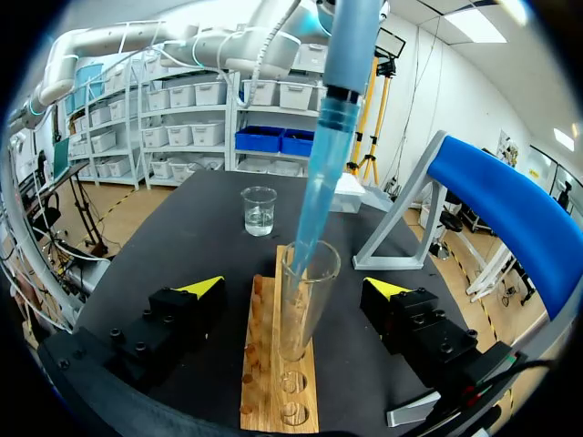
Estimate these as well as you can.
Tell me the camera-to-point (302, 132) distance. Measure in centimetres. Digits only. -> 203
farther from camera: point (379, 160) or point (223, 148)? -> point (379, 160)
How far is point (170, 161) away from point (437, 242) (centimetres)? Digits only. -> 309
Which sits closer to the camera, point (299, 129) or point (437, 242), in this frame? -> point (437, 242)
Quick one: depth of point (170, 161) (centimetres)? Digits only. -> 181
